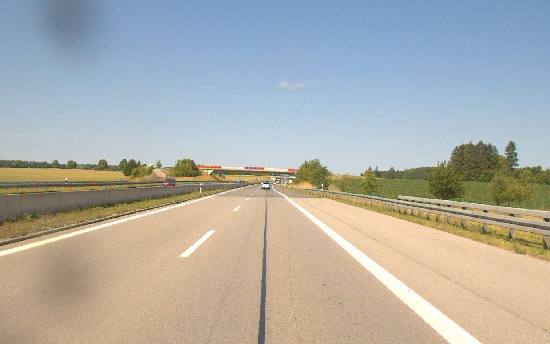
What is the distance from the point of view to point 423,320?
6.57m

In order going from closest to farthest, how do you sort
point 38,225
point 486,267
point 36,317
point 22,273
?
point 36,317
point 22,273
point 486,267
point 38,225

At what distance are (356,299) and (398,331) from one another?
161 centimetres

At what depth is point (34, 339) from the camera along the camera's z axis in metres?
5.64

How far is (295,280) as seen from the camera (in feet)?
29.5

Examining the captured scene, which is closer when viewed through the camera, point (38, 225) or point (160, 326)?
point (160, 326)

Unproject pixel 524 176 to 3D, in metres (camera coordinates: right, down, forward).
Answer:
(32.47, 0.57, 75.99)

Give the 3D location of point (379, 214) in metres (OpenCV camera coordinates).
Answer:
(4.84, 1.88, 27.27)

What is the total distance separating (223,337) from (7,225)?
503 inches

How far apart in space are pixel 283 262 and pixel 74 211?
13.5 metres

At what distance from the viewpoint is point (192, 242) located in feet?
47.0

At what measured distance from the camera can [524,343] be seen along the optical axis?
5555 millimetres

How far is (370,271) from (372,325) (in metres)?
3.75

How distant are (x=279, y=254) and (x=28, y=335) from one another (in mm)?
6966

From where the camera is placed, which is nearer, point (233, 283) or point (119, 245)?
point (233, 283)

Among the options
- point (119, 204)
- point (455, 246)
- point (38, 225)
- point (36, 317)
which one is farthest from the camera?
point (119, 204)

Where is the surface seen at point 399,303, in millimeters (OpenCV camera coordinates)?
(1564, 1583, 7376)

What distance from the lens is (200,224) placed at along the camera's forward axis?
65.1 feet

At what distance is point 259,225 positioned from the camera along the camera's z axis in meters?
19.5

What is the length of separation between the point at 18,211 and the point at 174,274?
1087cm

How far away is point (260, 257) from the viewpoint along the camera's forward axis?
11887 millimetres

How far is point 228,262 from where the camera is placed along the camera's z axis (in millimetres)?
10994
